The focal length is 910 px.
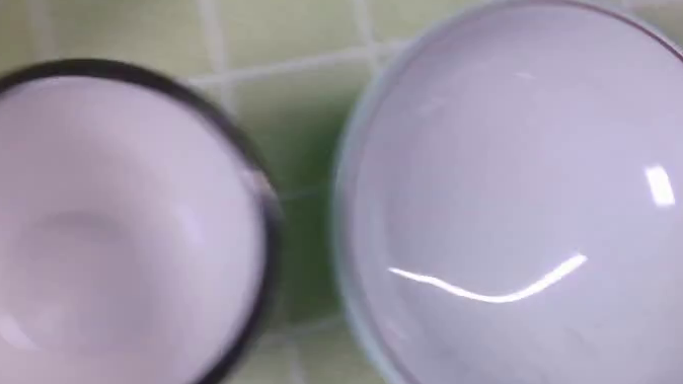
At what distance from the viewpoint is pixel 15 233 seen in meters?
0.208

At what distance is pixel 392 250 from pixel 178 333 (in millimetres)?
90

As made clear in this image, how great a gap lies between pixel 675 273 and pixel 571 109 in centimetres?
6.6

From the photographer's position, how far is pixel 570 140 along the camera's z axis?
311 millimetres

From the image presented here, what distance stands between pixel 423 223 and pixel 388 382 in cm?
5.1

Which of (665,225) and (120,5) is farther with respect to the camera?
(665,225)

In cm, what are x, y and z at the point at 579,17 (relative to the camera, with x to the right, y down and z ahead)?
(7.6, -5.6, 30.2)

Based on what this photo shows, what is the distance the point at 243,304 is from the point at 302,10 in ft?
0.421

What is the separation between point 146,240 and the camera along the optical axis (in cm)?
22.0

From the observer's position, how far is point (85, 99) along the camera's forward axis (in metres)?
0.207

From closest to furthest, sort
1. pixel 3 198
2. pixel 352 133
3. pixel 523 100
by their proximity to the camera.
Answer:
pixel 3 198
pixel 352 133
pixel 523 100

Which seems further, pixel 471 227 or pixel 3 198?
pixel 471 227

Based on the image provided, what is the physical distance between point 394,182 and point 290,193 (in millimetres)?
34

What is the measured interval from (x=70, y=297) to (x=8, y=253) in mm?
22

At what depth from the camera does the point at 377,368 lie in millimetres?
271

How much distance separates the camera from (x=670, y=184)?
1.046 feet

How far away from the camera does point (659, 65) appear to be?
0.311 metres

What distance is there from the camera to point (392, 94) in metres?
0.293

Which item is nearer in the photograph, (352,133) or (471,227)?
(352,133)

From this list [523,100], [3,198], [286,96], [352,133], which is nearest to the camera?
[3,198]

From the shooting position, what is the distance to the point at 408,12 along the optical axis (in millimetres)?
304

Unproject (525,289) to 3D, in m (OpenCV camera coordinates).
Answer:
(0.059, 0.031, 0.294)

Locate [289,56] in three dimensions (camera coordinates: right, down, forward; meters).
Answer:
(-0.016, -0.042, 0.287)
